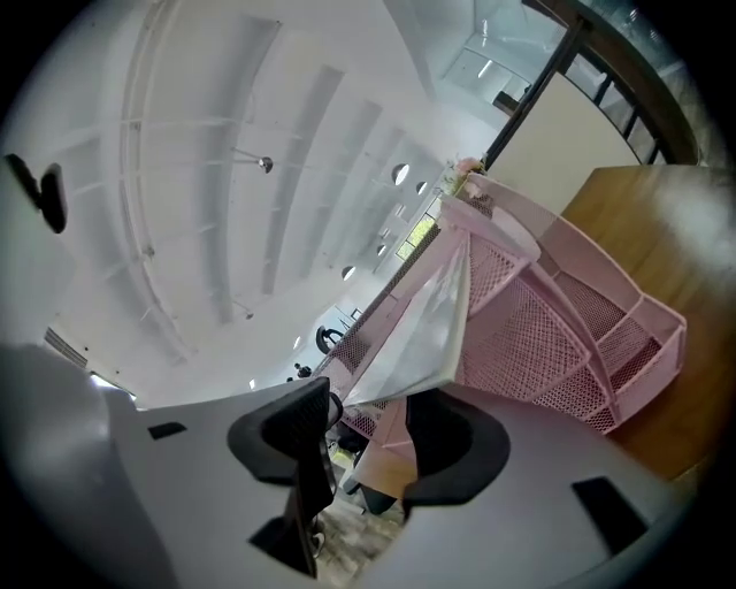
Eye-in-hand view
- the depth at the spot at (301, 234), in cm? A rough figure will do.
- 403 centimeters
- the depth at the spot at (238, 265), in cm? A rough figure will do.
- 302 centimeters
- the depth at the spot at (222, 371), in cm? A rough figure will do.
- 336 centimeters
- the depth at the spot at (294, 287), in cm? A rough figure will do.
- 516 centimeters
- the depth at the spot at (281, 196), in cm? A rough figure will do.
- 288 centimeters
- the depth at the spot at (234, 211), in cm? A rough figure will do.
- 225 centimeters
